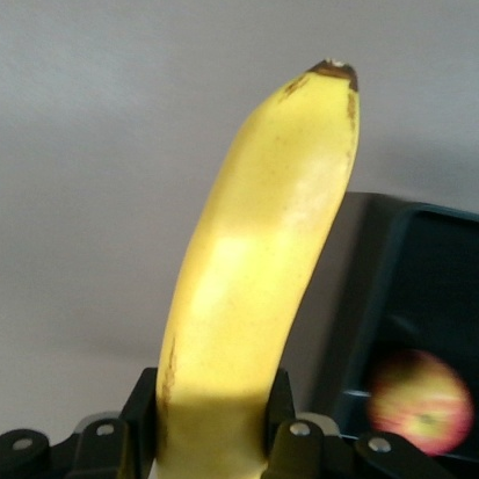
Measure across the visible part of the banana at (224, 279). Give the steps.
Actual size ≈ 3.7 cm
Edge pixels: (181, 266), (301, 302)
Size in pixels = √((301 − 181)² + (302 − 266)²) = 125 px
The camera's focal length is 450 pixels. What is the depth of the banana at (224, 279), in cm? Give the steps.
Depth = focal length × actual size / size in pixels = 450 × 3.7 / 125 = 13.3 cm
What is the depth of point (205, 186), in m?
0.354
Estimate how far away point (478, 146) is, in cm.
34.4
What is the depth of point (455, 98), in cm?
33.5
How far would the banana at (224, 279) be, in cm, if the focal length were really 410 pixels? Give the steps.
Depth = focal length × actual size / size in pixels = 410 × 3.7 / 125 = 12.1 cm
